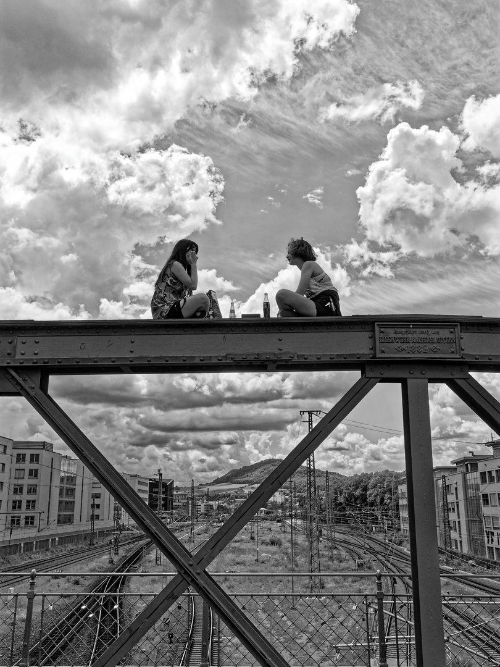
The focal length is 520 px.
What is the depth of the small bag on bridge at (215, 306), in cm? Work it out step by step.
Opposite edges: (213, 290), (214, 318)
True size ~ 26.4 cm
Apparent size = sqrt((214 - 213)**2 + (318 - 290)**2) = 28 px
Distance = focal length * true size / apparent size = 520 * 26.4 / 28 = 490.3 cm
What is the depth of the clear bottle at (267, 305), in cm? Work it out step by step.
Opposite edges: (265, 292), (266, 318)
True size ~ 23.1 cm
Apparent size = sqrt((266 - 265)**2 + (318 - 292)**2) = 26 px
Distance = focal length * true size / apparent size = 520 * 23.1 / 26 = 462.0 cm
